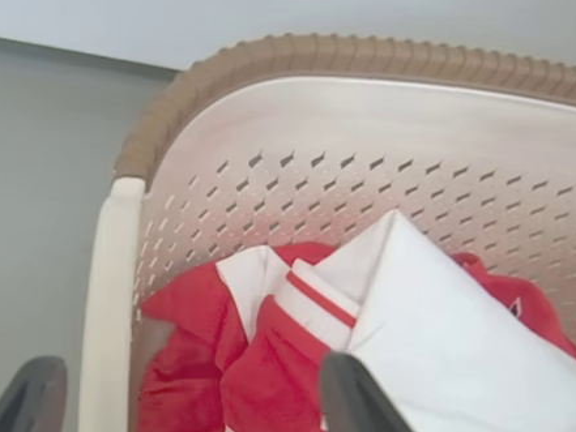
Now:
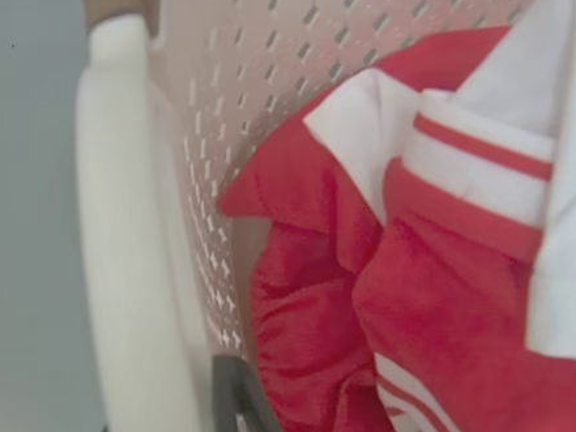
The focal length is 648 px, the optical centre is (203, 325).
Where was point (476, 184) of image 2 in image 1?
moved
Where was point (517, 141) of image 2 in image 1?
moved
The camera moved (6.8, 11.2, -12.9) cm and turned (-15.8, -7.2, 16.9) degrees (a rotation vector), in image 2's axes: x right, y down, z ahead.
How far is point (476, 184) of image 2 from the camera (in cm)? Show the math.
Same point in image 1: it moved, so can't triangulate
Depth: about 14.8 cm
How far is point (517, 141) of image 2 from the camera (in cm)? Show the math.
Same point in image 1: it moved, so can't triangulate
Depth: about 14.4 cm
